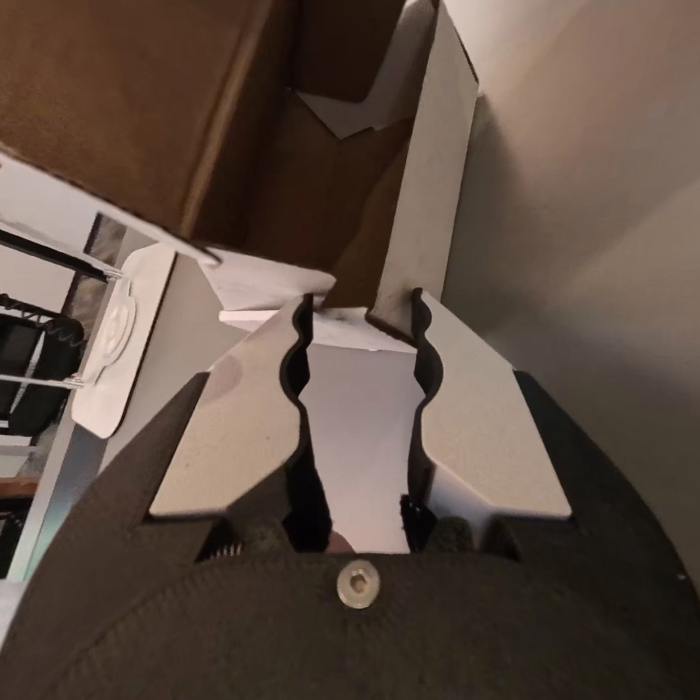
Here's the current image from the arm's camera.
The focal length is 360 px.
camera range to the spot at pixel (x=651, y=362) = 5in.
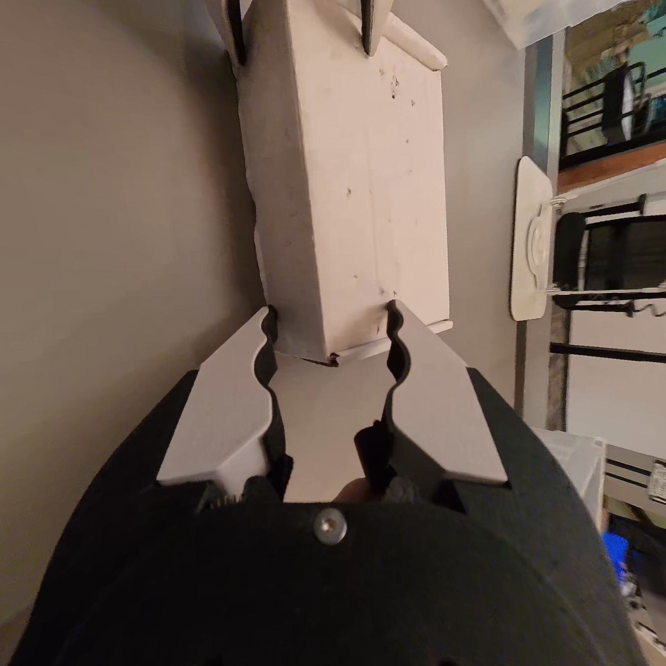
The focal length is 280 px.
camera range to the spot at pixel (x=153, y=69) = 5in.
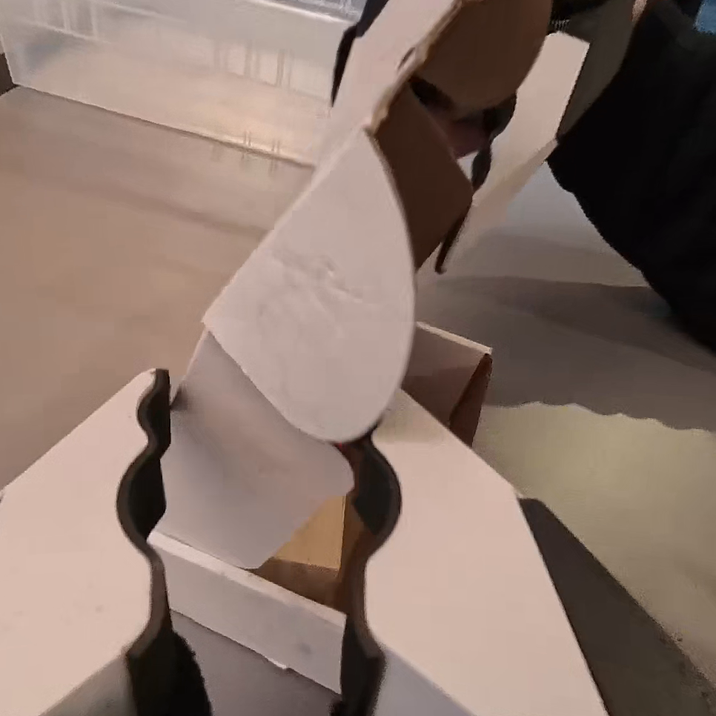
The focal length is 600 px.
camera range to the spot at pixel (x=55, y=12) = 17in.
